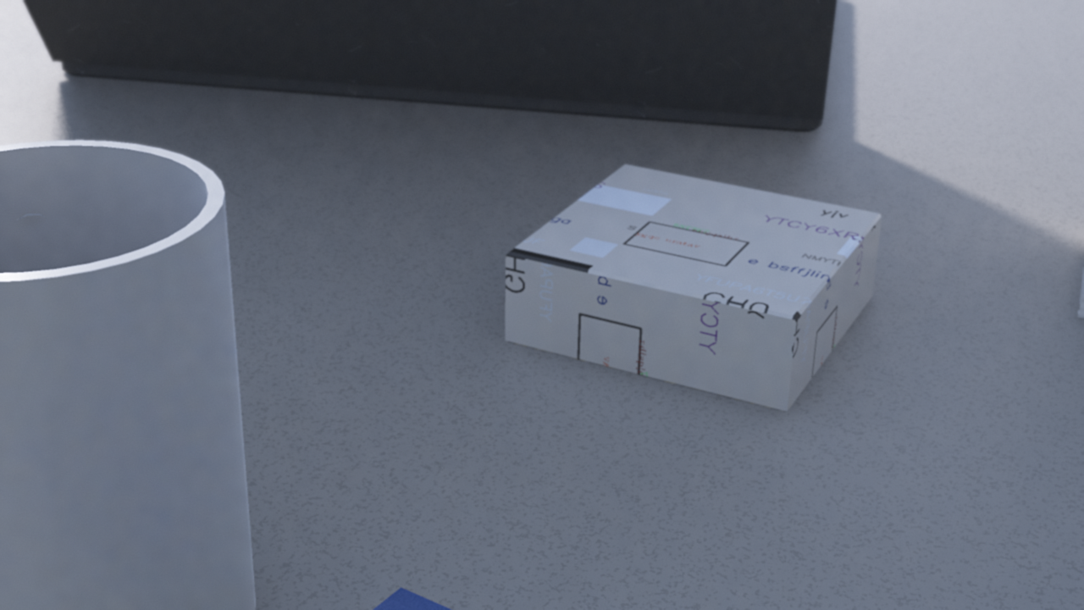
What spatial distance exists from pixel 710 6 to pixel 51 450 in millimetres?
359

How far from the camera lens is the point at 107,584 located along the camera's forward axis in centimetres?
28.5

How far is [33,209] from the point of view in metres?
0.317

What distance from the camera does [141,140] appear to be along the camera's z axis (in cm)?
59.3

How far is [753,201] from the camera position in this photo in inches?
18.57

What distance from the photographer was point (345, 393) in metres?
0.418

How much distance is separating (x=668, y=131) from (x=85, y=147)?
0.335 meters

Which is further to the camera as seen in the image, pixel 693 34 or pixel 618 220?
pixel 693 34

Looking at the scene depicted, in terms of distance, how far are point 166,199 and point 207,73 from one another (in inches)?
13.80

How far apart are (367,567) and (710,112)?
0.322 meters

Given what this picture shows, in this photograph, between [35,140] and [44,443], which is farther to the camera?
[35,140]

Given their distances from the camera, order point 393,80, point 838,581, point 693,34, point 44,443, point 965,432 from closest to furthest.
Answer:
point 44,443 → point 838,581 → point 965,432 → point 693,34 → point 393,80

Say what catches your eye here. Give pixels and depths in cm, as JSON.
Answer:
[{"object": "box", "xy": [694, 283], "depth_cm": 41.7}]

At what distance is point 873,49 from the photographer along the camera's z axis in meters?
0.723

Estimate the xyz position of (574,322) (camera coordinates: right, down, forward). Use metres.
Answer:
(0.009, 0.005, 0.432)

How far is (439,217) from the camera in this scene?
1.739ft

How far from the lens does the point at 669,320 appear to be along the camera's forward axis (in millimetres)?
418

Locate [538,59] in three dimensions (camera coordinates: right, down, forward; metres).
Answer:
(-0.002, -0.097, 0.608)
